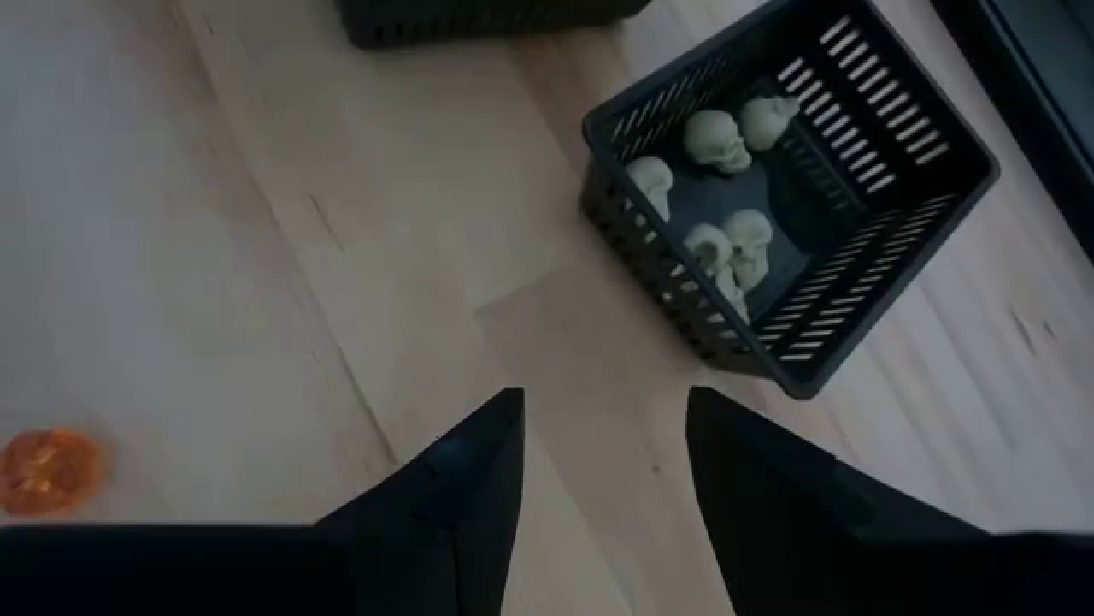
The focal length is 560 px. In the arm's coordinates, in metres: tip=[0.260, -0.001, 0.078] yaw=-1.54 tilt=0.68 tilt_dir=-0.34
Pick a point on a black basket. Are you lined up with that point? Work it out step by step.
Black basket: at (879, 170)
Going straight down, the gripper lands at: (508, 429)
Gap right in the image ≈ 0.169 m
Gap up in the image ≈ 0.121 m
Image right, in the arm's axes = (cos(yaw), sin(yaw)) = (cos(-1.54), sin(-1.54)) = (0.031, -1.000)
Image up, in the arm's axes = (-sin(yaw), cos(yaw)) = (1.000, 0.031)
Move = gap right × image right + gap up × image up = 0.169 × (0.031, -1.000) + 0.121 × (1.000, 0.031) = (0.126, -0.165) m
New position = tip + move = (0.260, -0.001) + (0.126, -0.165) = (0.386, -0.166) m
Distance to move = √(0.126² + (-0.165)²) = 0.208 m
Lined up (within 0.02 m)? 0.208 ≥ 0.02, so no
